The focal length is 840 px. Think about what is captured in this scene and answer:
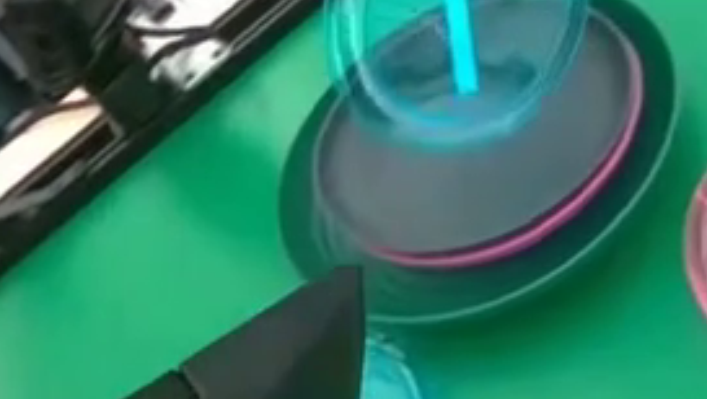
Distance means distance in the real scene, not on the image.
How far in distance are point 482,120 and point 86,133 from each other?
1.285 feet

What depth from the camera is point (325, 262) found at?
1.567 feet

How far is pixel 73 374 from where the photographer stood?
0.580 metres

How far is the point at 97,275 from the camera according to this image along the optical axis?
63.4 cm

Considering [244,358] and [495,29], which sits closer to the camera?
[244,358]

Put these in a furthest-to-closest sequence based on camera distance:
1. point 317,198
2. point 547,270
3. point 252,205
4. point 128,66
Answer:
point 128,66, point 252,205, point 317,198, point 547,270

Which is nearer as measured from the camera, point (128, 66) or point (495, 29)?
point (495, 29)

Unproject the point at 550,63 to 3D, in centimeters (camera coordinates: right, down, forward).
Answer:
(11.6, -8.0, 47.8)

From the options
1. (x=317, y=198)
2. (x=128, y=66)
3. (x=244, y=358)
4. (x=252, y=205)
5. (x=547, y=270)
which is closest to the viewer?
(x=244, y=358)

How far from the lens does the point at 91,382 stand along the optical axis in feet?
1.857

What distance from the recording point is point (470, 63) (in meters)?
0.503

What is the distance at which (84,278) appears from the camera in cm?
63.9

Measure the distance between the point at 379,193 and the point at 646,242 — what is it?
0.152m

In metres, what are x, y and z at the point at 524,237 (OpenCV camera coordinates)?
(0.086, 0.019, 0.411)

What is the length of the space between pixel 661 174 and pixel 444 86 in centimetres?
14.3

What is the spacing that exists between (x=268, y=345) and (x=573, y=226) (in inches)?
13.49

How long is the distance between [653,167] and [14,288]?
49.6cm

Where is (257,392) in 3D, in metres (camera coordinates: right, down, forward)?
(-0.008, 0.016, 0.072)

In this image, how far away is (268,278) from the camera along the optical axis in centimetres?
54.2

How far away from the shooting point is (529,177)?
44.1 centimetres

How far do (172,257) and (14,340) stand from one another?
0.434ft

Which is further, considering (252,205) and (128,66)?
(128,66)

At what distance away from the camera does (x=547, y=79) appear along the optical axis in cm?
47.4
